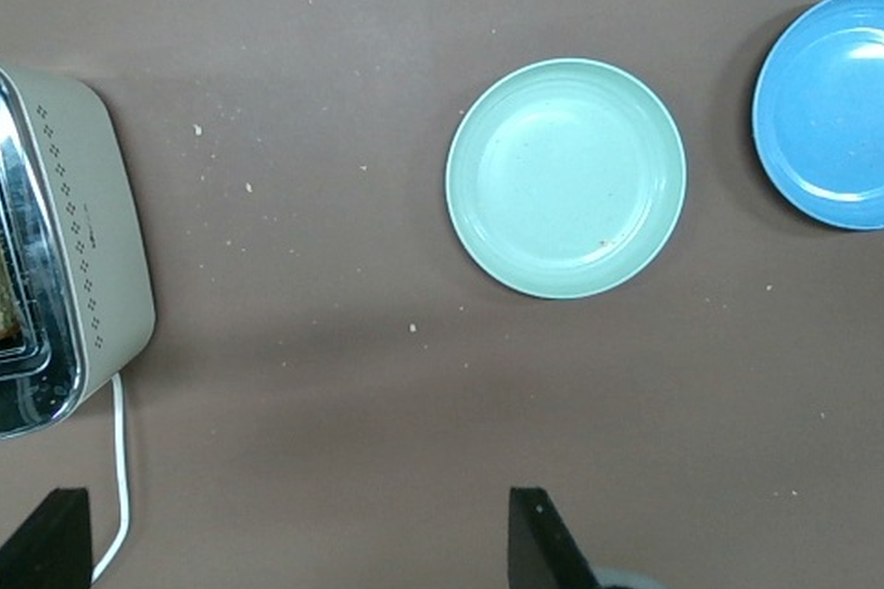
**Question:** How far off is the blue plate located at column 839, row 116 from the mint-green plate located at column 566, row 167 in cm?
**Answer:** That's roughly 22.9 cm.

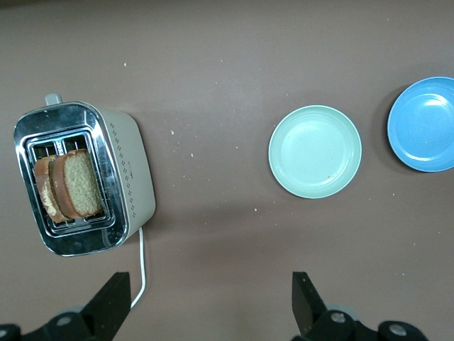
**Question:** How far off is the blue plate located at column 421, row 115 from the slice located at column 76, row 187 in cm?
**Answer:** That's roughly 68.4 cm.

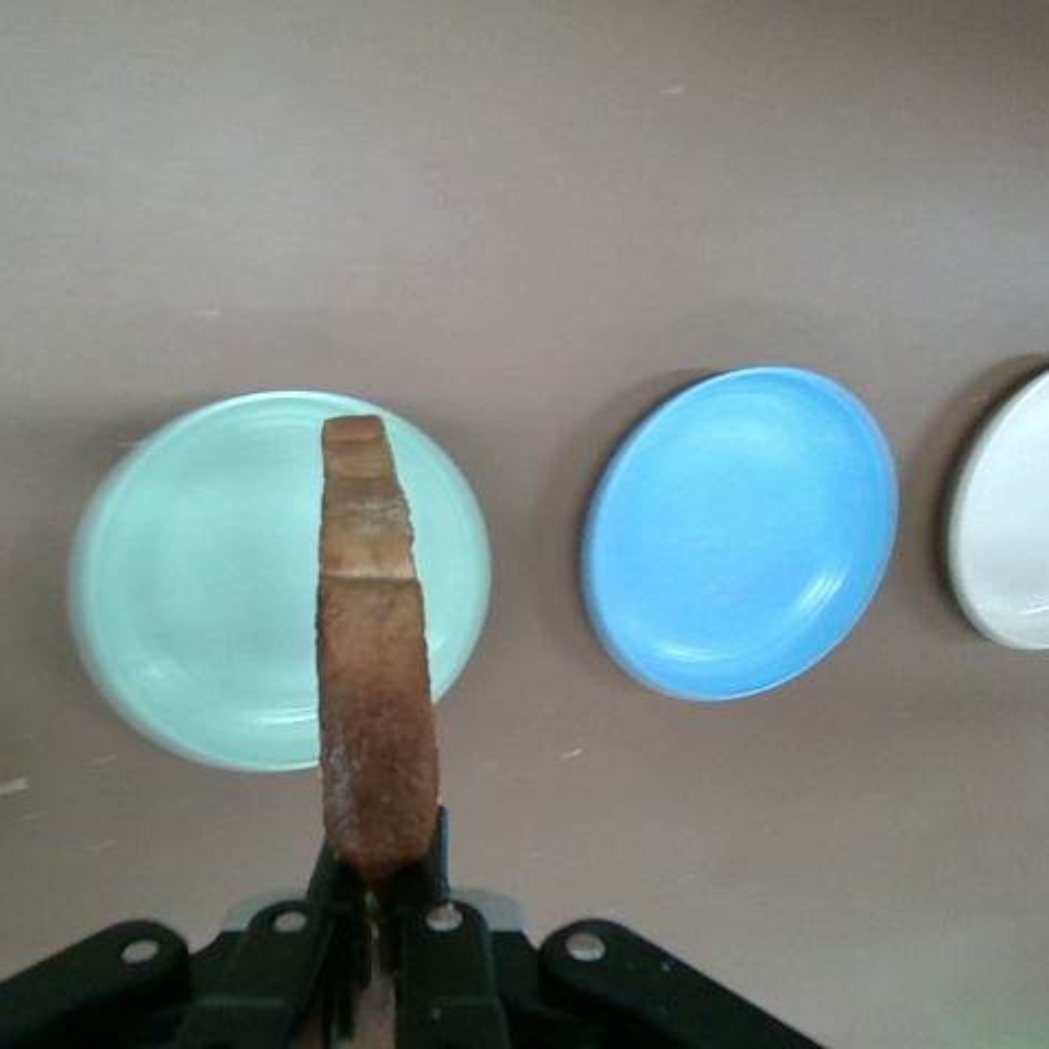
**Question:** How far off is the blue plate located at column 746, row 508 from the slice located at column 372, row 650 in cm?
**Answer:** That's roughly 42.1 cm.

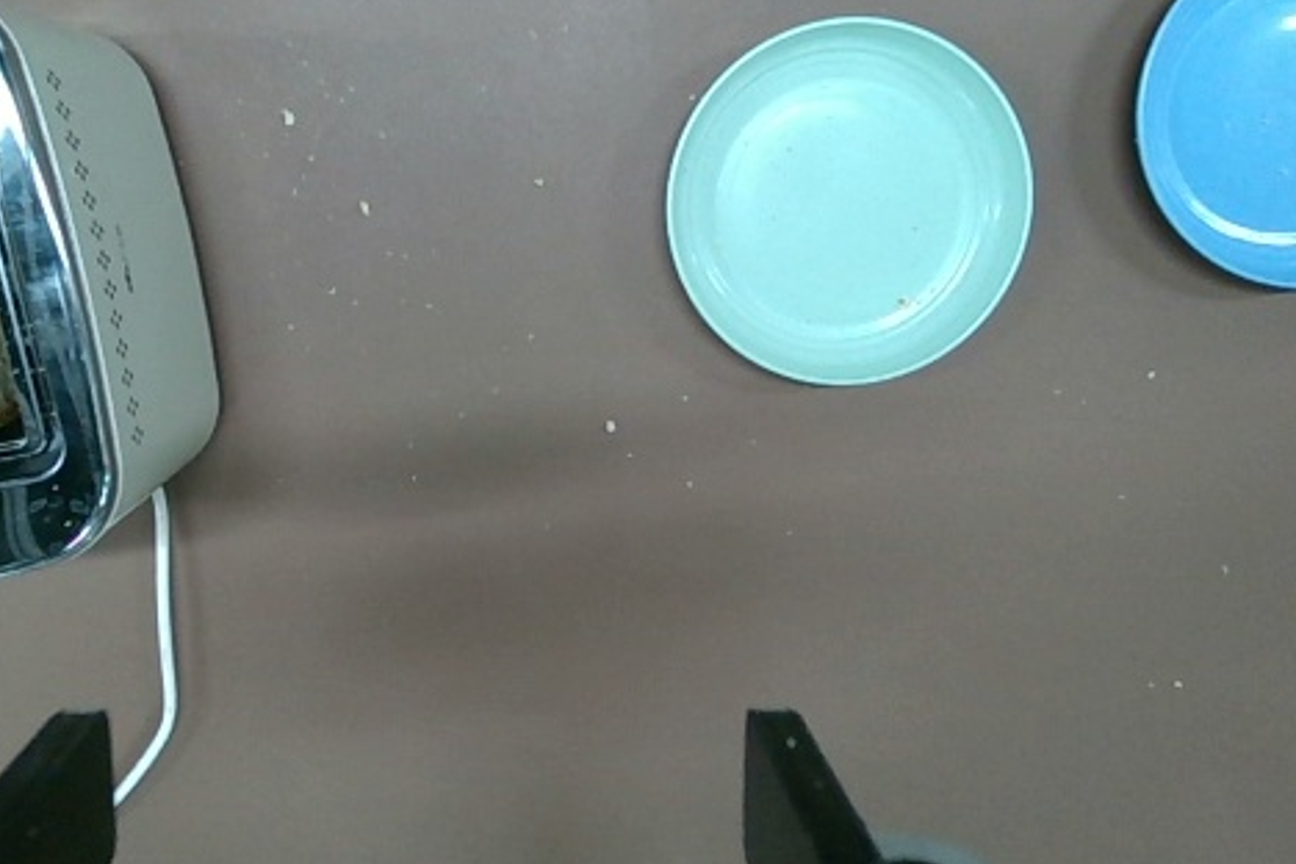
**Question:** How far off is the blue plate located at column 1255, row 106 from the mint-green plate located at column 851, row 178 in cm?
**Answer:** That's roughly 22.2 cm.

